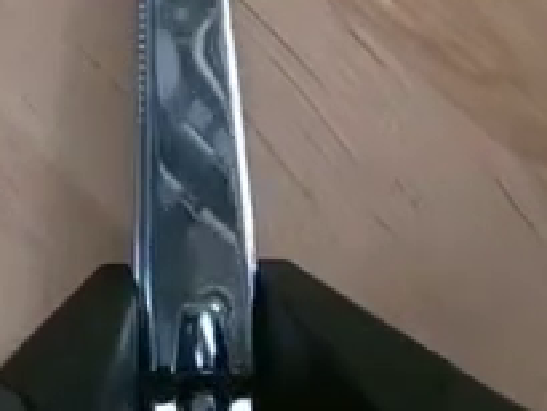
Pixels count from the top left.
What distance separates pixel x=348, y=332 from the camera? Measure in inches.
3.4 inches
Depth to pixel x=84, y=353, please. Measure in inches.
3.0 inches
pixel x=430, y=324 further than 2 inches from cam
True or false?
true
